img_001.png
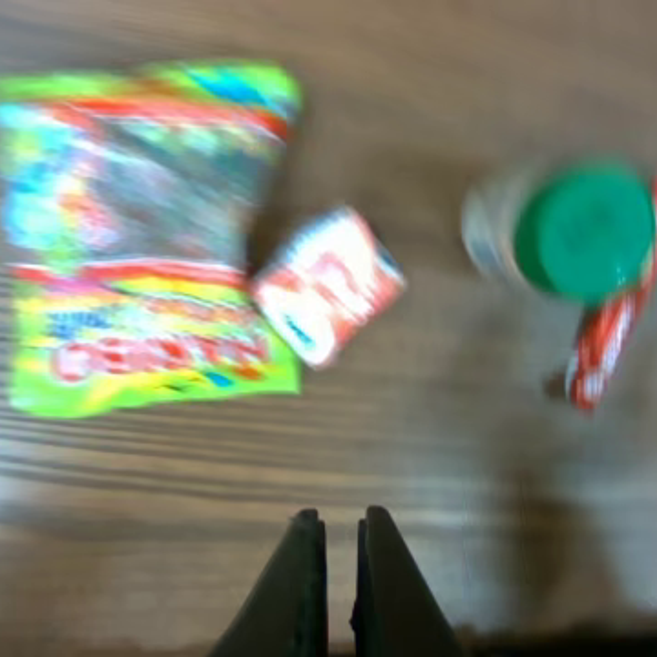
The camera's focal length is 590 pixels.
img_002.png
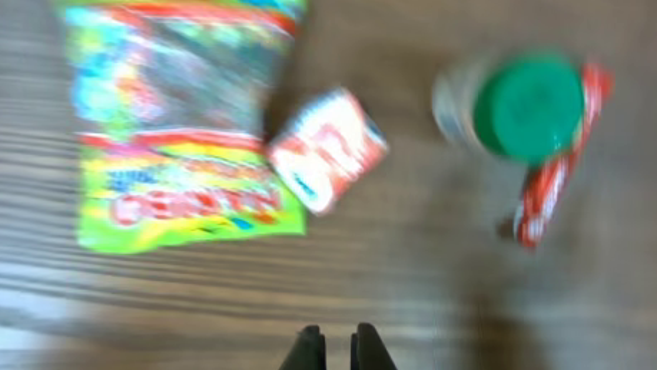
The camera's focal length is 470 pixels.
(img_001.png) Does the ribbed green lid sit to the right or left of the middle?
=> Right
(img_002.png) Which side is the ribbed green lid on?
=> Right
